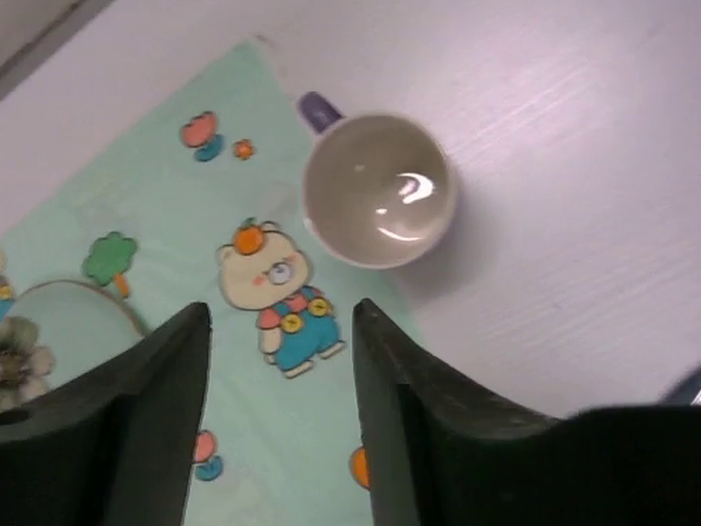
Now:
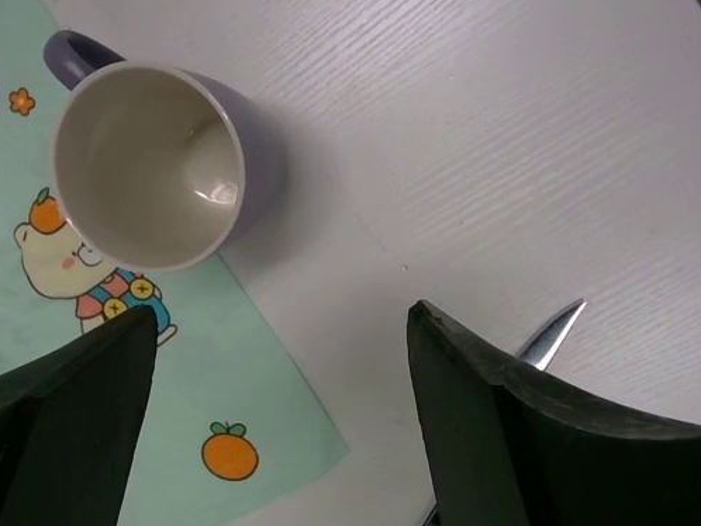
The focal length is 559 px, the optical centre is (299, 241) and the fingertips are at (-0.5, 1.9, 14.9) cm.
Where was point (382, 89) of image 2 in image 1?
[546, 157]
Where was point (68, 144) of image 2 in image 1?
[317, 167]
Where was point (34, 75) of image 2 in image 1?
[257, 130]
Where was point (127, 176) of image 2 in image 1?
[340, 203]
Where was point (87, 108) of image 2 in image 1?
[336, 142]
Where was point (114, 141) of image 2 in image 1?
[339, 173]
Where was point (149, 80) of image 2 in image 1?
[383, 127]
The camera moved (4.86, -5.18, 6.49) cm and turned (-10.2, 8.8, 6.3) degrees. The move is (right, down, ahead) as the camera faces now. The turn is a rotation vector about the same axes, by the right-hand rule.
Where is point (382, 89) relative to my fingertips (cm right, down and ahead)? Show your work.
In image 1: (546, 157)
Lens distortion: small
With the camera's turn undone = (546, 157) rotated by (10.2, -8.8, -6.3) degrees = (442, 36)
Parallax in x = 442 - 382 = 60 px
Pixels from centre = 442 - 299 = 143 px
Depth = (focal length * move right - pixels from centre * move ahead) / parallax = (559 * 4.86 - 143 * 6.49) / 60 = (2716.74 - 928.07) / 60 = 1788.67 / 60 = 29.8 cm
Right of the camera = (x - centre x) * depth / focal length = (382 - 299) * 29.8 / 559 = 4.4 cm
Down from the camera = (y - centre y) * depth / focal length = (89 - 241) * 29.8 / 559 = -8.1 cm
From the fingertips = (right, down, depth) - fingertips = (4.4, -8.1, 29.8) - (-0.5, 1.9, 14.9) = (4.9, -10.0, 14.9) cm
Would closing now pinch that exact spot? no
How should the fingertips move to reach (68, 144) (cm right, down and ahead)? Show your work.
In image 1: (317, 167)
Lens distortion: small
With the camera's turn undone = (317, 167) rotated by (10.2, -8.8, -6.3) degrees = (215, 64)
Parallax in x = 215 - 68 = 147 px
Pixels from centre = 215 - 299 = -84 px
Depth = (focal length * move right - pixels from centre * move ahead) / parallax = (559 * 4.86 - (-84) * 6.49) / 147 = (2716.74 - (-545.16)) / 147 = 3261.9 / 147 = 22.2 cm
Right of the camera = (x - centre x) * depth / focal length = (68 - 299) * 22.2 / 559 = -9.2 cm
Down from the camera = (y - centre y) * depth / focal length = (144 - 241) * 22.2 / 559 = -3.9 cm
From the fingertips = (right, down, depth) - fingertips = (-9.2, -3.9, 22.2) - (-0.5, 1.9, 14.9) = (-8.7, -5.8, 7.3) cm
Would closing now pinch that exact spot? no
